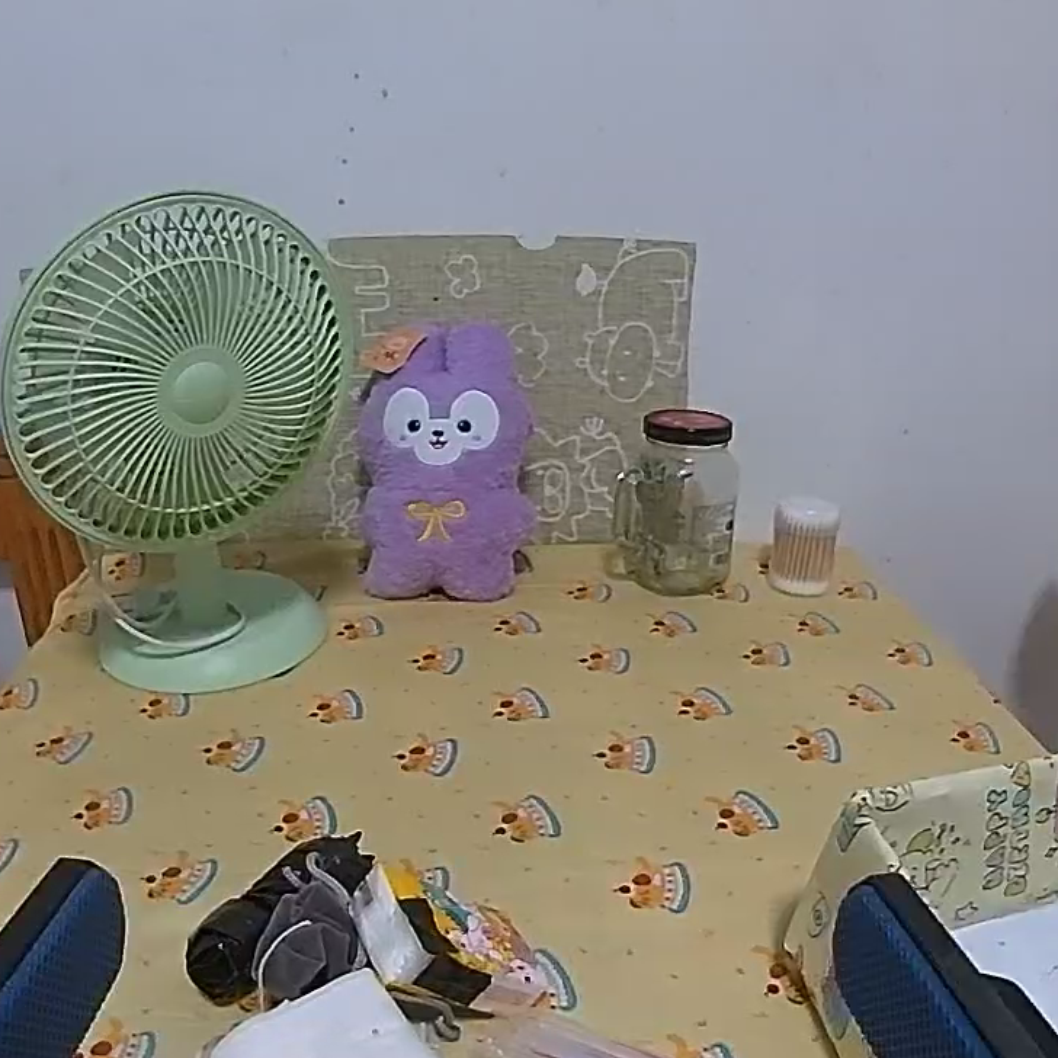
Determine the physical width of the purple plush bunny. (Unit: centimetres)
12.3 centimetres
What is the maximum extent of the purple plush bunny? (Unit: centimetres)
22.1 centimetres
